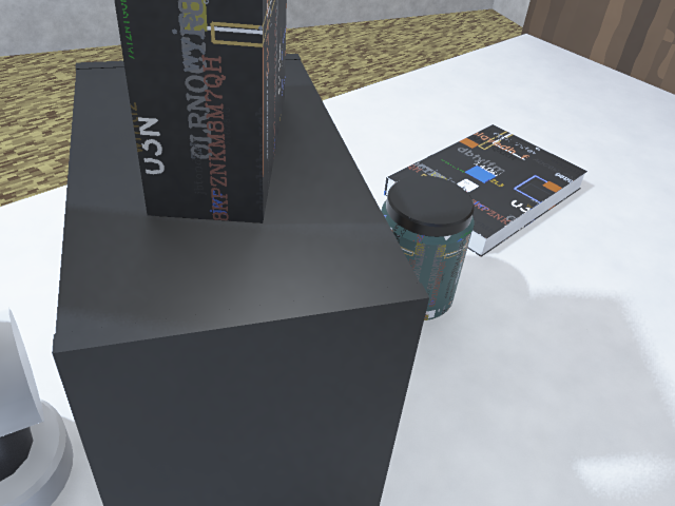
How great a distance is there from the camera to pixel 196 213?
320 mm

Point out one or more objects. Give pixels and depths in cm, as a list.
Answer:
- jar (431, 233): 56.3 cm
- book (500, 181): 79.9 cm

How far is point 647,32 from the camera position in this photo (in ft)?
3.622

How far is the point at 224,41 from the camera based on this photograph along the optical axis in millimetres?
261

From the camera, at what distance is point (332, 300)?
28.4cm

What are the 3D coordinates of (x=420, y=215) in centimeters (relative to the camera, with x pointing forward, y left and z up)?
(56.6, -7.5, 3.4)

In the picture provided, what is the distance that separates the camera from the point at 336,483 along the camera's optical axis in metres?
0.382

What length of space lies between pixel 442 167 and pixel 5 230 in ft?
1.735

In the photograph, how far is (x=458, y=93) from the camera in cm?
104.9

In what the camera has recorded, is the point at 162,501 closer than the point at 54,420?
Yes

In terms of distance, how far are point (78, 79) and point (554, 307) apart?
0.508 m

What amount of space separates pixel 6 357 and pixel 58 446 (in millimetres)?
109

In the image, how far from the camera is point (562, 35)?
4.020 ft

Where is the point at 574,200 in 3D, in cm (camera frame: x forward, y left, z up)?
(83.0, -31.4, 6.9)

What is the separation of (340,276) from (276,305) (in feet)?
0.117

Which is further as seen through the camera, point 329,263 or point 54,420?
point 54,420

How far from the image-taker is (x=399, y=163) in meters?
0.867
